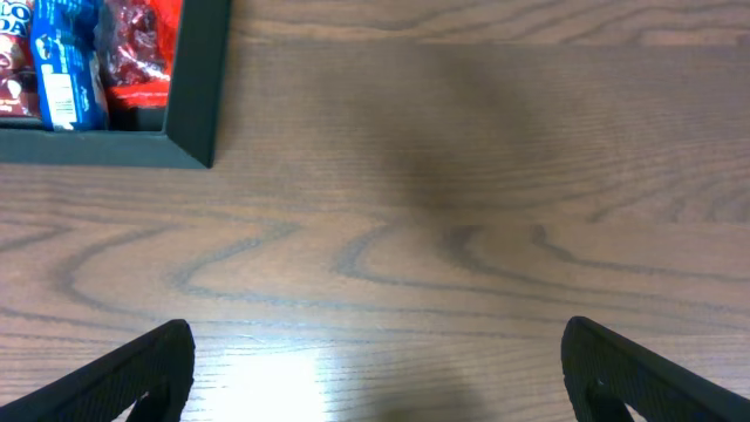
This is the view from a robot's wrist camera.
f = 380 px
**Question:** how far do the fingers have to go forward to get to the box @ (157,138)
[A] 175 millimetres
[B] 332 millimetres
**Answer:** A

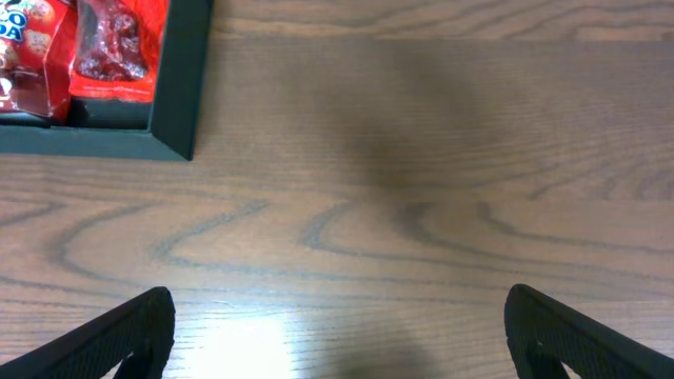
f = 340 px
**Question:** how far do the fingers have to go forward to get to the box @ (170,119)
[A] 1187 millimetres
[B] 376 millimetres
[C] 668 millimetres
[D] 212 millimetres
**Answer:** D

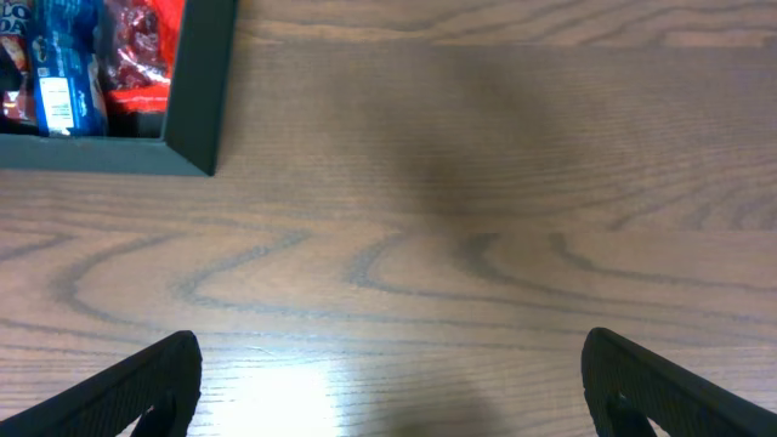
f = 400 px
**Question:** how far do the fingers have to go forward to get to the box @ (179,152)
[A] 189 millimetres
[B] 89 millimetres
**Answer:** A

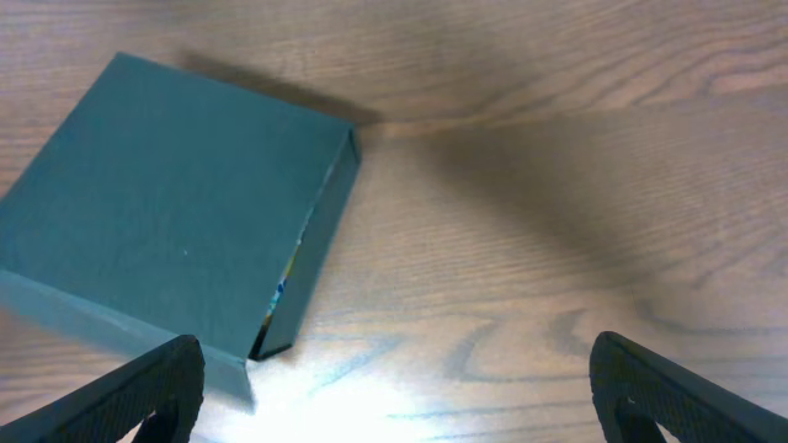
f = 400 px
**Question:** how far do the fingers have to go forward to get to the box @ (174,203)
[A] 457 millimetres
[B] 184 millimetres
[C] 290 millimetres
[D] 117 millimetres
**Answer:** B

